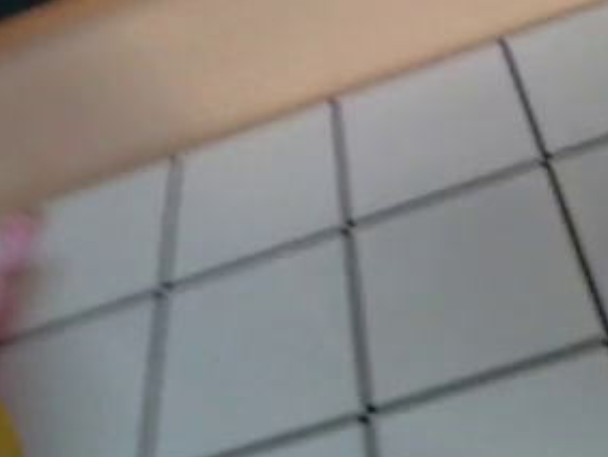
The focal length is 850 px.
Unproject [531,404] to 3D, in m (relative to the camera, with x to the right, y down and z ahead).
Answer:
(0.085, 0.065, 0.317)

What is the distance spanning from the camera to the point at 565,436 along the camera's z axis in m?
0.30

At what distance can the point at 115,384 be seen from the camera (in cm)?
41.5

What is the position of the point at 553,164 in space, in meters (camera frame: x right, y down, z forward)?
(0.114, -0.029, 0.381)

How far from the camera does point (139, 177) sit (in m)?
0.51

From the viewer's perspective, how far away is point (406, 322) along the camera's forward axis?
364 millimetres

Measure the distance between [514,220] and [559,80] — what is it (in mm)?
88

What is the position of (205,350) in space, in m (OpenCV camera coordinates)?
(-0.043, 0.054, 0.404)

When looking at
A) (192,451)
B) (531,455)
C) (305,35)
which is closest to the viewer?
(531,455)

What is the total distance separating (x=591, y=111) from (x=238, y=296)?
190 mm

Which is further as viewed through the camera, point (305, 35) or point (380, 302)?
point (305, 35)

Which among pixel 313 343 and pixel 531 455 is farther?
pixel 313 343

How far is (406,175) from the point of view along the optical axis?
416mm

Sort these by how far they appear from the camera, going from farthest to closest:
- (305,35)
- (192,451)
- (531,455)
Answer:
1. (305,35)
2. (192,451)
3. (531,455)

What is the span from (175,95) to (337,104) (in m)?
0.09

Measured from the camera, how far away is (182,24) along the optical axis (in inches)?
17.68

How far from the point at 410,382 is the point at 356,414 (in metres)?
0.03

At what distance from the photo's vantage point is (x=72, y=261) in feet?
1.59

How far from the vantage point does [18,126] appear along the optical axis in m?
0.50

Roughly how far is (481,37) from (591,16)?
0.06m

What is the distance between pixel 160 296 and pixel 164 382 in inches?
2.01

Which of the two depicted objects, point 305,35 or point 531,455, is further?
point 305,35

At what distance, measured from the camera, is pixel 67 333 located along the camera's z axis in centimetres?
45.0
